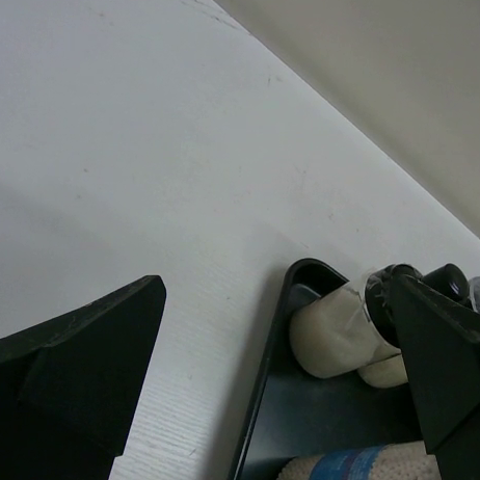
How far does the TCP still need to travel forward to reach the level of the black tray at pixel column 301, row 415? (in mm)
That'd be 11 millimetres.
Give the lateral move that would center the gripper on the black tray. (in mm)
Estimate: 15 millimetres right.
